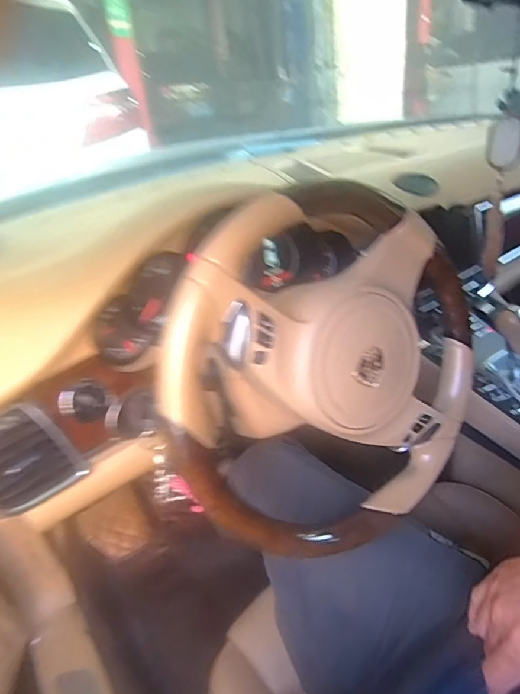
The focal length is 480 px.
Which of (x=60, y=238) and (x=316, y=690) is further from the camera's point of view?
(x=60, y=238)

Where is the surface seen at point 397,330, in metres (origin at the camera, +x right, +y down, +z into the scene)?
(0.139, -0.016, 0.465)

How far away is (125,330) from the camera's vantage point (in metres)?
0.584

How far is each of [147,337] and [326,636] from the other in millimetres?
401

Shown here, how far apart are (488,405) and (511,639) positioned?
0.405 metres

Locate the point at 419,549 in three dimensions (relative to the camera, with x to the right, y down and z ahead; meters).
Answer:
(0.180, 0.227, 0.510)

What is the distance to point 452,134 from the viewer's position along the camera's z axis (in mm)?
1144

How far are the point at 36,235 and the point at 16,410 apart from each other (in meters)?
0.296

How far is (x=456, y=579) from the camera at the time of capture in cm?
48.1

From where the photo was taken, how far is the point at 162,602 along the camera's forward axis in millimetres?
935

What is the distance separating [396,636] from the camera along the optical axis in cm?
46.6

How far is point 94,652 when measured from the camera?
2.539 ft

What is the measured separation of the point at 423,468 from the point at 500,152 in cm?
43.6

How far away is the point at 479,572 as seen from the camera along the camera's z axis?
1.611 ft

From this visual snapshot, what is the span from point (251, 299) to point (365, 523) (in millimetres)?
261

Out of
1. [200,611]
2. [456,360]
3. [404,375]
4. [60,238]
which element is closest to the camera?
[404,375]

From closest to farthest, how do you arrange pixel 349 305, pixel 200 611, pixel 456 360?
1. pixel 349 305
2. pixel 456 360
3. pixel 200 611

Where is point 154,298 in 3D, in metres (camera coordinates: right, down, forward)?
(-0.128, -0.061, 0.620)

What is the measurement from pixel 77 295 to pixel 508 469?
0.671 meters

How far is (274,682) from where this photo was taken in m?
0.549

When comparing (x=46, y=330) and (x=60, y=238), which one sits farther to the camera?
(x=60, y=238)

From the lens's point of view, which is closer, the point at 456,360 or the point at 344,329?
the point at 344,329

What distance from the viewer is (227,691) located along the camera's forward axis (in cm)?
53.7
